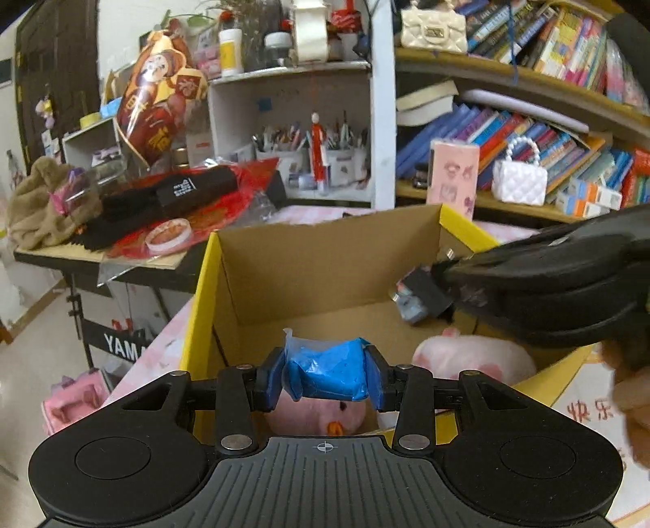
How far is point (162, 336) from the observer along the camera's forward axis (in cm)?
31.5

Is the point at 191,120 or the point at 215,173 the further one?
the point at 191,120

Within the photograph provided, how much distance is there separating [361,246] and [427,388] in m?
0.226

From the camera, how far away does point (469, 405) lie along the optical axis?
7.3 cm

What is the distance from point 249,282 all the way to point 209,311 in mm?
106

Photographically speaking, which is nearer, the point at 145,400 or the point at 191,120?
the point at 145,400

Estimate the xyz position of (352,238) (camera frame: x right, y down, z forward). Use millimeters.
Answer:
(24, -40, 293)

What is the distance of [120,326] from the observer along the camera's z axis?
40.59 inches

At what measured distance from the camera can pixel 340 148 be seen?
709mm

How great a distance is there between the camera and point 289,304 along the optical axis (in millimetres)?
322

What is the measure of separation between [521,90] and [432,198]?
0.388 meters

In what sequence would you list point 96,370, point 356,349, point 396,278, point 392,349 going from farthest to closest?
1. point 96,370
2. point 396,278
3. point 392,349
4. point 356,349

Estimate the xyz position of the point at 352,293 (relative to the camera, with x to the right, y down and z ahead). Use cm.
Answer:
(2.7, 1.5, 33.1)

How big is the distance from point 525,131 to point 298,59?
486 mm

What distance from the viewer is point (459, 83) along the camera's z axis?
1.638ft

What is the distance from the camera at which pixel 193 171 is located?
0.588 m

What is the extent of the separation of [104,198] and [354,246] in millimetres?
536

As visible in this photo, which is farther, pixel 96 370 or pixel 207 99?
pixel 96 370

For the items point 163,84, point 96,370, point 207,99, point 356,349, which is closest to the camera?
point 356,349

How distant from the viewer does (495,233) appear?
500 millimetres

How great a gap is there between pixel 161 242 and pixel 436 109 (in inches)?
22.12

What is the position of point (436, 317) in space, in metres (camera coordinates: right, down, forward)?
(0.117, 0.040, 0.310)

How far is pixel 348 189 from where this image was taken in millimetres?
698
